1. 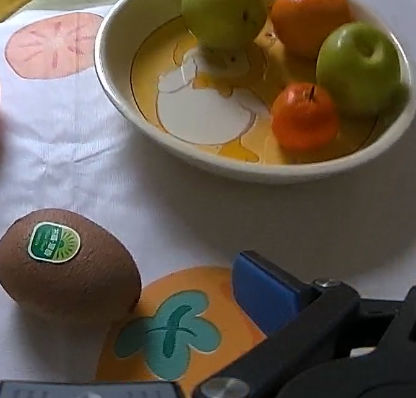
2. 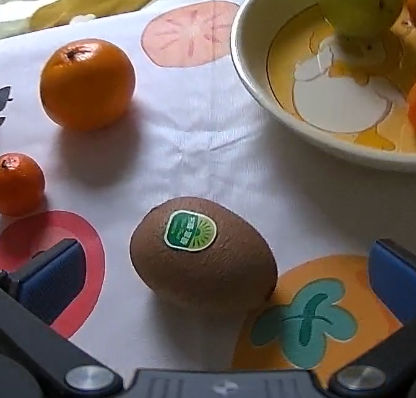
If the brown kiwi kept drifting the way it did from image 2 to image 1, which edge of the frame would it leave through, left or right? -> Left.
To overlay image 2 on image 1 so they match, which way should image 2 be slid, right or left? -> Left.
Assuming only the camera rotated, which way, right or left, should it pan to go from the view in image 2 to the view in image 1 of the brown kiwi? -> Right.
